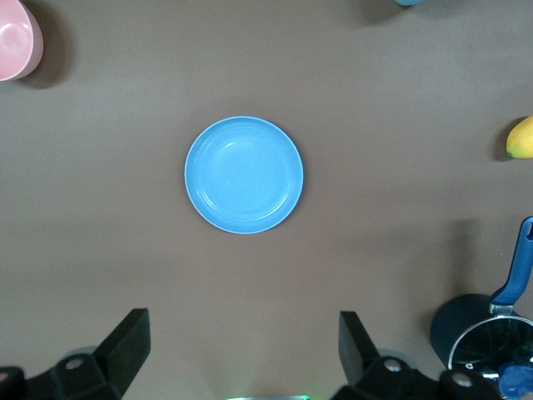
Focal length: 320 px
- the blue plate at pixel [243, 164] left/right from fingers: 1 inch to the left
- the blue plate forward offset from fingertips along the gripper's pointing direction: 16 inches
